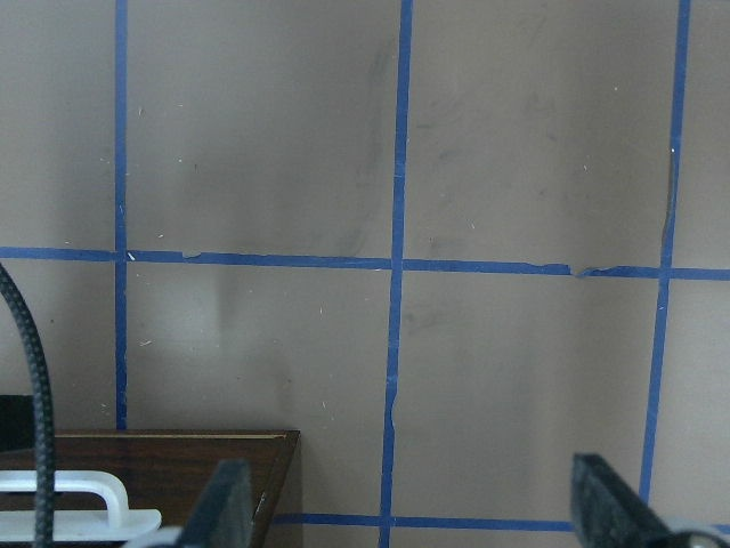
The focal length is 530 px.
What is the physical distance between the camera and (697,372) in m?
0.476

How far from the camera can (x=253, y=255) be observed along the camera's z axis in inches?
18.37

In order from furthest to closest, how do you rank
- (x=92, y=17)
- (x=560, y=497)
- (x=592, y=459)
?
(x=560, y=497)
(x=92, y=17)
(x=592, y=459)

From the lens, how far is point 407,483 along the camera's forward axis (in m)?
0.486

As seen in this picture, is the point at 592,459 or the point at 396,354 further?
the point at 396,354

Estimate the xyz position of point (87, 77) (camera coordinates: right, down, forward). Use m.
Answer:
(-0.239, -0.170, 0.452)

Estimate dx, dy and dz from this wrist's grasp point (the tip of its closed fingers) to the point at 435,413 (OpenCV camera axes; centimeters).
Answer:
(5.0, 6.7, 32.0)

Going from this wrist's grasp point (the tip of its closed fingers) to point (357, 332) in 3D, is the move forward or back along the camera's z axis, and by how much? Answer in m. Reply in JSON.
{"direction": "forward", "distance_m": 0.313}

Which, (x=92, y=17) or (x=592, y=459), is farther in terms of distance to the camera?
(x=92, y=17)

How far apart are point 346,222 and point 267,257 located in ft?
0.249

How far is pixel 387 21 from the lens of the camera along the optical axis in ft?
1.466

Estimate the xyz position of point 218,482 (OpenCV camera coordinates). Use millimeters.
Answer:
(-36, 51, 130)

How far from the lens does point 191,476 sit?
40.0 centimetres

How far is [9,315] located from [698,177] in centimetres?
62.1

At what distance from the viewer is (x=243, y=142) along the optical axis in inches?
17.99

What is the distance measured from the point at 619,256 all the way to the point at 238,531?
0.428 metres

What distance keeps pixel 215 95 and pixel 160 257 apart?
0.148 meters

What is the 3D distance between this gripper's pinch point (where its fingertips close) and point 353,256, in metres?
0.316

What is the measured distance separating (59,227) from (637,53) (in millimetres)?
521

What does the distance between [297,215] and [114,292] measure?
177 mm

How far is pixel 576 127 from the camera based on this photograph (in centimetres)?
45.5

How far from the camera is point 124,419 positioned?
0.481 metres

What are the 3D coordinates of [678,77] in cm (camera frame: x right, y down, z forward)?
(26.7, -17.0, 45.1)

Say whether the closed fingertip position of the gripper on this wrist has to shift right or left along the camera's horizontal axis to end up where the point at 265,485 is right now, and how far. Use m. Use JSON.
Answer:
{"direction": "left", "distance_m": 0.085}

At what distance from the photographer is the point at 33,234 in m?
0.465

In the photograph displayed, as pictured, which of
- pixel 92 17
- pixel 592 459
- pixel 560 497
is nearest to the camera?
pixel 592 459
